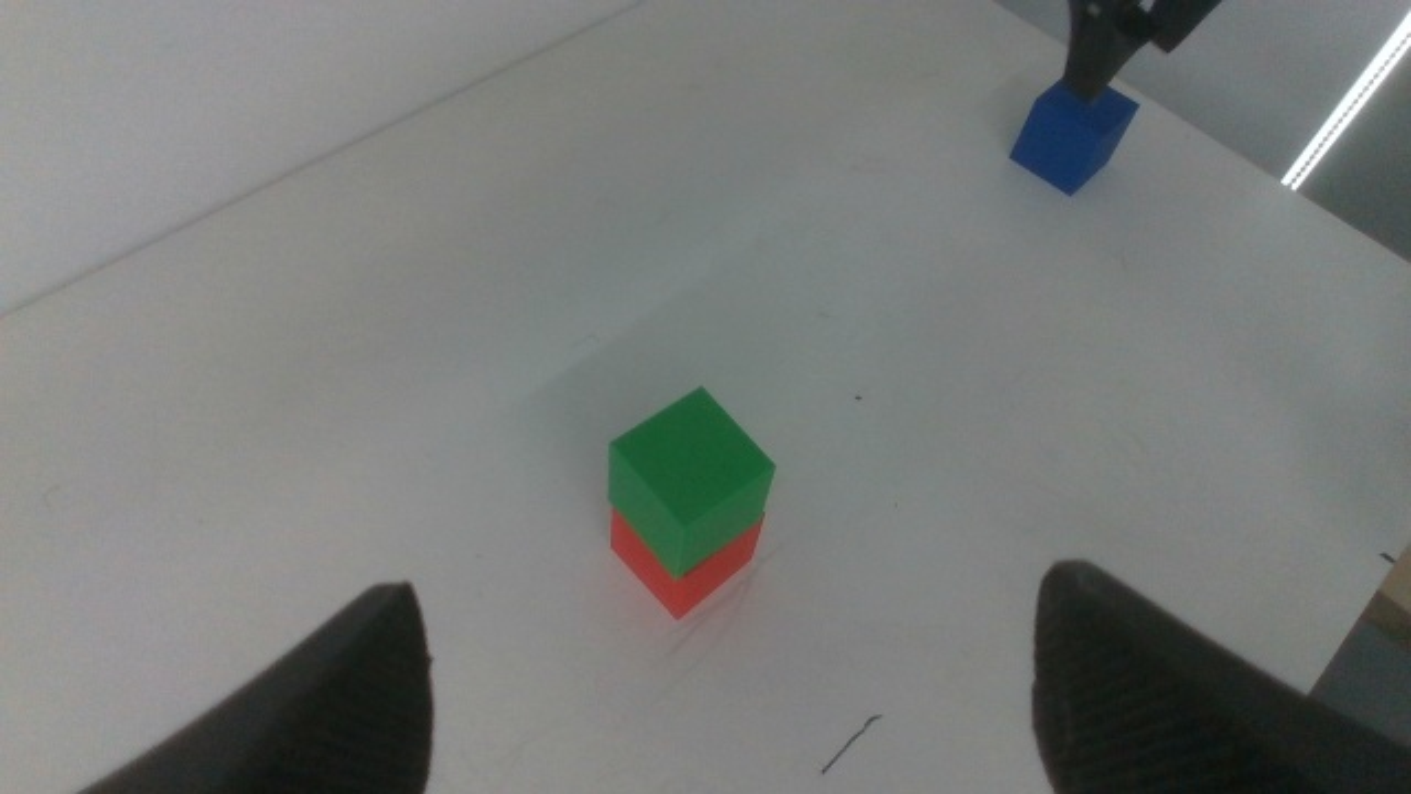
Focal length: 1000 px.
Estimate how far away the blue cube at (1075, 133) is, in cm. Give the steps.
True span ~ 6.0 cm
Edge pixels: (1031, 108), (1112, 154)
Apparent span = sqrt((1112 - 1031)**2 + (154 - 108)**2) = 93 px
Distance from the camera = focal length * true span / apparent span = 1000 * 6.0 / 93 = 64.5 cm
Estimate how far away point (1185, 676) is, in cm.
8.8
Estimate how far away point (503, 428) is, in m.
0.544
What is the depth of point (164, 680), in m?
0.454
